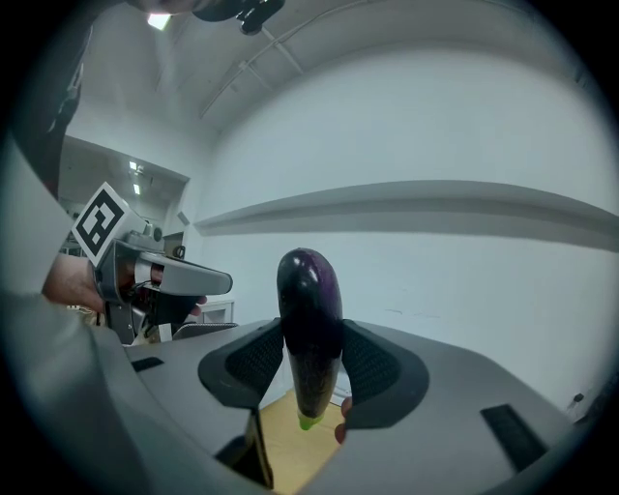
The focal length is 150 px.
1. What depth does the camera see the dark purple eggplant @ (x=309, y=309) at, in centimeters? Use a full sentence.
The dark purple eggplant @ (x=309, y=309) sits 9.5 cm from the camera.
2. Relative to the camera, is the spot at pixel (x=255, y=181) nearer than the spot at pixel (x=353, y=208)? (Y/N)
N
3. The spot at pixel (x=207, y=316) is how far from the camera, in centimeters? Use a full sentence.
Looking through the camera, the spot at pixel (x=207, y=316) is about 127.1 cm away.
4. The spot at pixel (x=231, y=178) vs the spot at pixel (x=418, y=211): is the first one nearer the camera? (Y/N)
N
5. Can you tell if the spot at pixel (x=340, y=270) is closer to the camera than the spot at pixel (x=379, y=310)? (Y/N)
N
